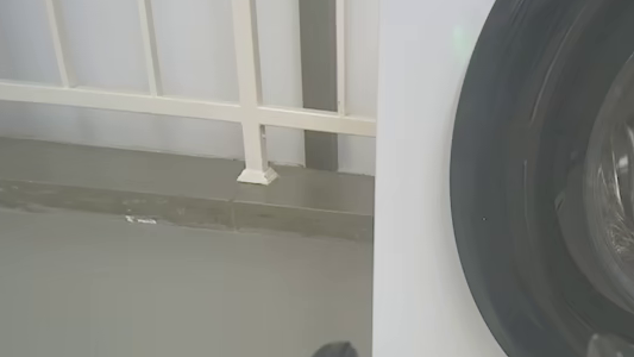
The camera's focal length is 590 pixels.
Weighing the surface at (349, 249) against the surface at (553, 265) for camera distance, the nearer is the surface at (553, 265).
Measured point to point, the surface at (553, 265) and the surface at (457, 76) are 16 cm apart.
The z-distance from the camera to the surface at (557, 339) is 42 cm.
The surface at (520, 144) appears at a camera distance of 38 cm.
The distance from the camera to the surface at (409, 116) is 41 cm.
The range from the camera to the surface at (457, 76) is 40 cm.
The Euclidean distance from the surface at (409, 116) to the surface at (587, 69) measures 12 cm.
